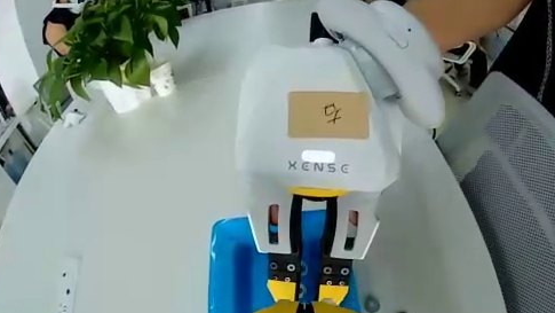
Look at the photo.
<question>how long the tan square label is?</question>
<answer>approx. 2.5 centimeters</answer>
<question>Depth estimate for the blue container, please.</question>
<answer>approx. 23.5 centimeters</answer>
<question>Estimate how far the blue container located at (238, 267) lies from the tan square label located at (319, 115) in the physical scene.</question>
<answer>approx. 20.5 centimeters</answer>
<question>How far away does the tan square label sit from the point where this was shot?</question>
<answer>approx. 7.0 centimeters</answer>
